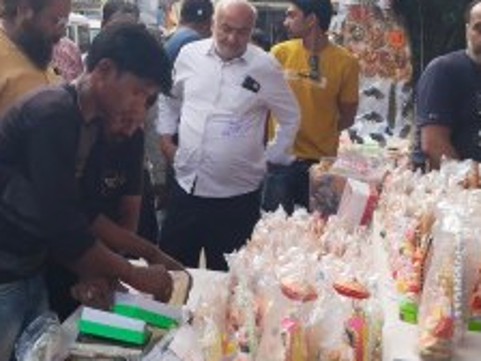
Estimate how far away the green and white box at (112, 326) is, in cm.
293.2
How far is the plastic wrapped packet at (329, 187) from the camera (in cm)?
491.0
